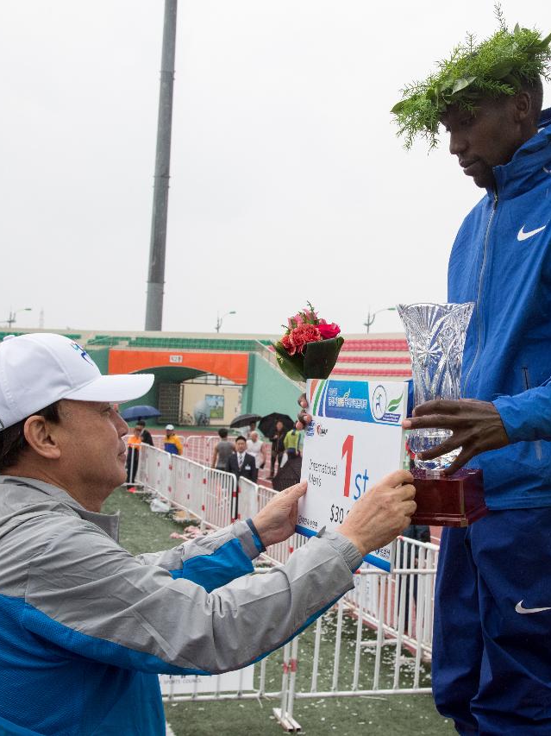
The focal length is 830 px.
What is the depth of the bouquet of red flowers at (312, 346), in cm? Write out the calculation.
Edges: (325, 319), (289, 378)
Physical span ~ 21.5 cm
Span in the image = sqrt((325 - 289)**2 + (378 - 319)**2) = 69 px
Distance = focal length * physical span / span in the image = 830 * 21.5 / 69 = 258.6 cm
